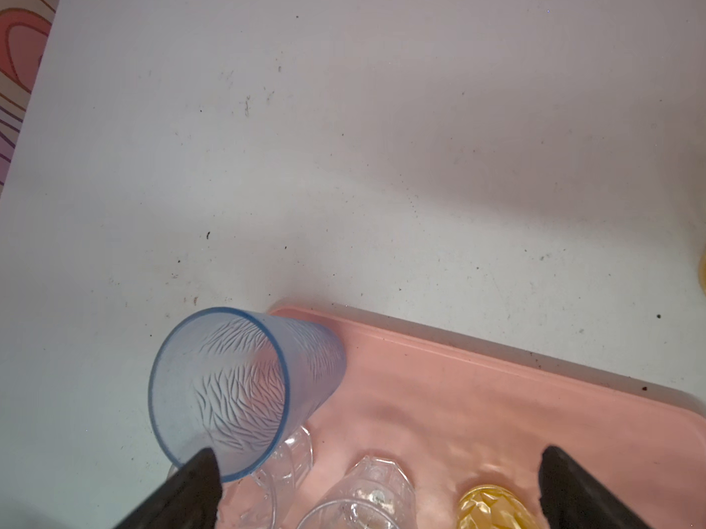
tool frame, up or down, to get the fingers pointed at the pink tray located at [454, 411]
down
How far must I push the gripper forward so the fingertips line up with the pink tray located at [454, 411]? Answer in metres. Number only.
0.144
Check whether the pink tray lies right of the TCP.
yes
